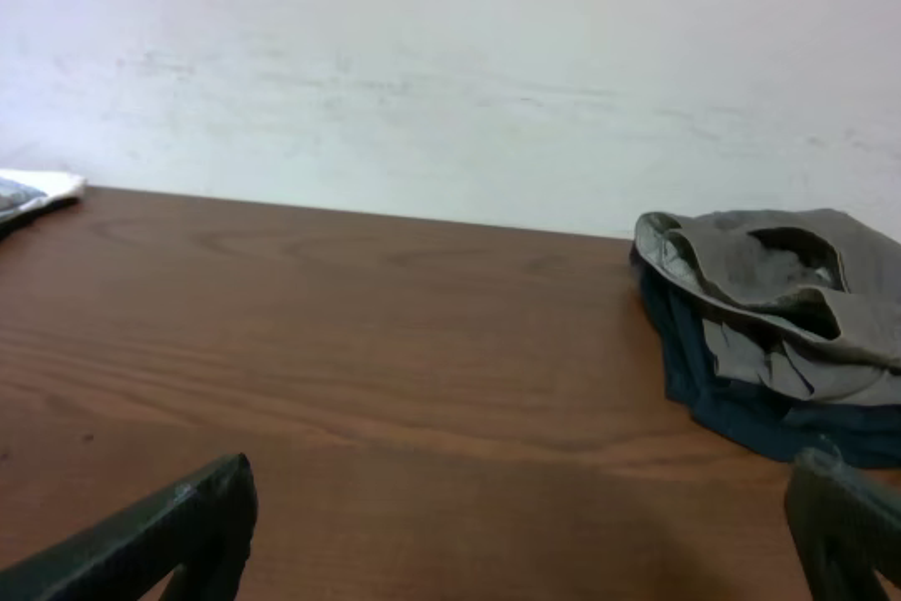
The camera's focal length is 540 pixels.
Left or right: where is the grey cloth located at (845, 324) relative to the jaws?
right

how much further forward from the jaw tips to the grey cloth located at (845, 324)
I need it in mm.
approx. 201 millimeters

